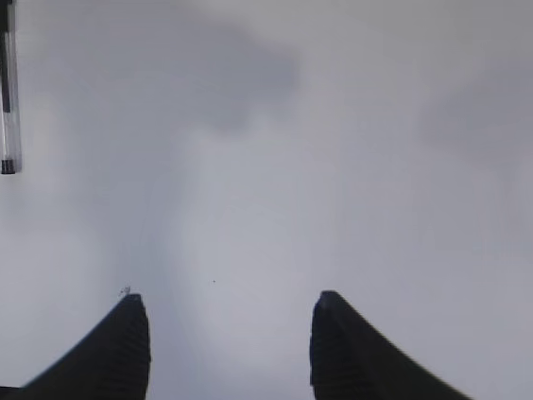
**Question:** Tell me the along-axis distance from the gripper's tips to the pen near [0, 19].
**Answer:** Counting only the direction the gripper points, the pen near [0, 19] is ahead of the jaw tips by 19.5 cm.

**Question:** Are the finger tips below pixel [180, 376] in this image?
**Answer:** No.

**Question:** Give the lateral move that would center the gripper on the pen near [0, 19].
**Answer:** Lining my fingers up with the pen near [0, 19] takes a sideways move of 12.7 cm to the left.

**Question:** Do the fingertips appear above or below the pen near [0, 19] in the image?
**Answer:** In the image, the fingertips are below the pen near [0, 19].

